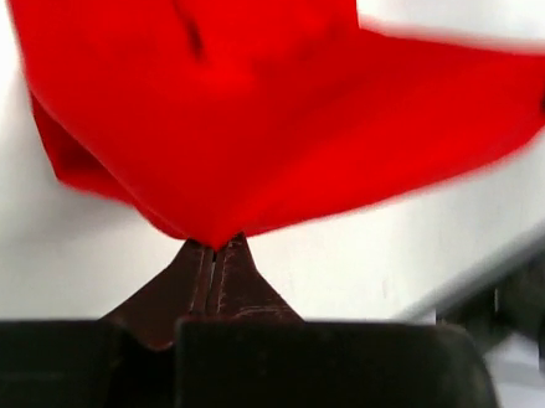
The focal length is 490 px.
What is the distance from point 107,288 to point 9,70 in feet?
0.491

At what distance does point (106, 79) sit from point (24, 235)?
0.106 meters

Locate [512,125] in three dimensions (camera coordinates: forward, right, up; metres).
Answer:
(0.257, 0.123, 0.040)

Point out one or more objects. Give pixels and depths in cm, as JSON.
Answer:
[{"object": "cloth", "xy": [222, 92], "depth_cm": 29.8}]

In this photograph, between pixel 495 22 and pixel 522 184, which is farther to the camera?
pixel 522 184

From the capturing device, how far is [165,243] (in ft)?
1.102

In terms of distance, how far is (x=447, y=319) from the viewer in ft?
1.725

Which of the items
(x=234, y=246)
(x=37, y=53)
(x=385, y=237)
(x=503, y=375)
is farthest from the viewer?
(x=503, y=375)

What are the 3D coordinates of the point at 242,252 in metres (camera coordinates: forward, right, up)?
(0.119, -0.007, -0.012)

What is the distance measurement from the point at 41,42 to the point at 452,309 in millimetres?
461

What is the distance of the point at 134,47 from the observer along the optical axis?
277 millimetres

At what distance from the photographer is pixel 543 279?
24.07 inches

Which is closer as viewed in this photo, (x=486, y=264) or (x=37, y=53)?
(x=37, y=53)

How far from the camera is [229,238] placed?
0.433 ft

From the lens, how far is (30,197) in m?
0.280

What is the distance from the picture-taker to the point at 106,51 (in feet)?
0.882

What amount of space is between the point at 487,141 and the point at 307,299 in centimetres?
22.1

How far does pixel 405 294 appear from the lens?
491mm
